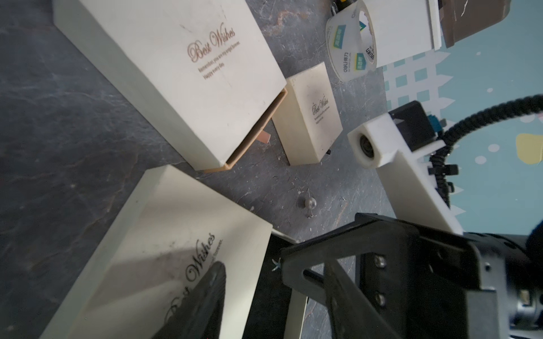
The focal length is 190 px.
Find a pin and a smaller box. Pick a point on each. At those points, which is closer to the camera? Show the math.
Pin: pixel (308, 203), depth: about 21.9 cm
Smaller box: pixel (313, 114), depth: about 18.6 cm
Depths: 18.6 < 21.9
Closer to the camera: smaller box
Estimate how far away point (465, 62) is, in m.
0.51
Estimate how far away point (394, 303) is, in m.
0.12
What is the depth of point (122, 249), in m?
0.07
